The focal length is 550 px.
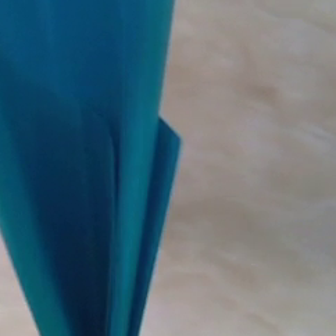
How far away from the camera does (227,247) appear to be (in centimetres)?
27.5

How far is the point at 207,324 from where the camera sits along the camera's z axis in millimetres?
264

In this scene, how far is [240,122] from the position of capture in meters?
0.292

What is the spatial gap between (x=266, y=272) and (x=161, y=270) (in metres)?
0.053

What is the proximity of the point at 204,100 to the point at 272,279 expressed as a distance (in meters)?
0.097

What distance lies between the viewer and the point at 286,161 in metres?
0.294

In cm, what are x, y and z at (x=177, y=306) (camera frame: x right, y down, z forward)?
(0.4, 6.5, 26.2)

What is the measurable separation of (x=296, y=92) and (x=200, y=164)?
0.229 feet

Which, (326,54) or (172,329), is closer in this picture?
(172,329)

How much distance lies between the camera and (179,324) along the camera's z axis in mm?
260

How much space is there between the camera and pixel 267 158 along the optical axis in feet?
0.955

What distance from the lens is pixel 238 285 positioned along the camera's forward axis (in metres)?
0.272

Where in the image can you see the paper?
(49, 28)

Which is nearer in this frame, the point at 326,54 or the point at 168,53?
the point at 168,53

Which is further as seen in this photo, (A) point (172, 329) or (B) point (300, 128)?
(B) point (300, 128)

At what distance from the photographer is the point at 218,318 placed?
0.871 feet

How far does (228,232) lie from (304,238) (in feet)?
0.133

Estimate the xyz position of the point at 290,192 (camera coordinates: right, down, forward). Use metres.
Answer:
(0.062, 0.012, 0.290)
